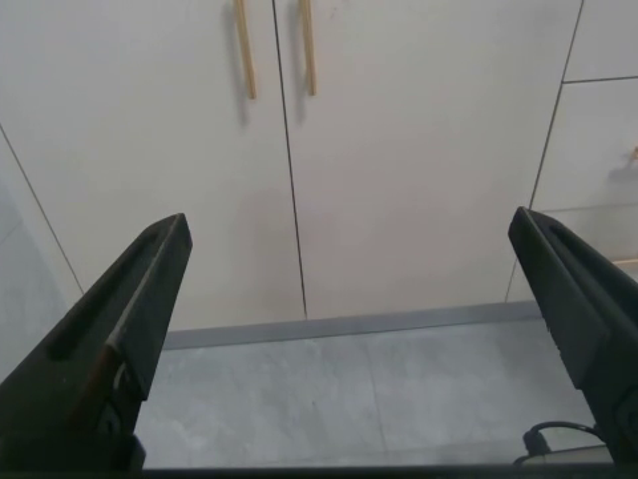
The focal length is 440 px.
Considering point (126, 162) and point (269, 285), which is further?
point (269, 285)

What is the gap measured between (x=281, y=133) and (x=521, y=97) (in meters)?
0.366

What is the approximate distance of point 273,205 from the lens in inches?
28.33

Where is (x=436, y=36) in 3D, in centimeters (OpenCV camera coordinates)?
(16.0, -27.6, 58.8)

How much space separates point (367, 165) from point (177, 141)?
29.2 centimetres

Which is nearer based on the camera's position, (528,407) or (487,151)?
(487,151)

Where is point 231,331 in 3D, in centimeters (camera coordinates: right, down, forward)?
(-18.5, 19.7, 92.0)

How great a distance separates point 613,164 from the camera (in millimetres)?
730

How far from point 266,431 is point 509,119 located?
69.8 cm

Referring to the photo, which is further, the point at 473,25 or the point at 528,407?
the point at 528,407

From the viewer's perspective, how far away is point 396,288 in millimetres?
854

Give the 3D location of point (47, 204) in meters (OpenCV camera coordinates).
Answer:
(-0.424, -0.055, 0.672)

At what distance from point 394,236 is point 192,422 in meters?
0.531

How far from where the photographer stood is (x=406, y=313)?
94.1cm

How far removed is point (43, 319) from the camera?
70.4 centimetres

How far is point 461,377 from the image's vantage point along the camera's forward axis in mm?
893

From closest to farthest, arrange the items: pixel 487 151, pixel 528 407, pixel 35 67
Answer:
pixel 35 67, pixel 487 151, pixel 528 407

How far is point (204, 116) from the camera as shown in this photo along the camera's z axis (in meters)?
0.621

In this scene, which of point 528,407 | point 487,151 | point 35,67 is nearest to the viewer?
point 35,67

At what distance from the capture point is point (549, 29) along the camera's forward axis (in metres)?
0.596

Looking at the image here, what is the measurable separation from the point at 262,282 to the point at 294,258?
0.268 ft

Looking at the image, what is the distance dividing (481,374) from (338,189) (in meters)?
0.511

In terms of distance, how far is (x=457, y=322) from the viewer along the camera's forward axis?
98.2 cm
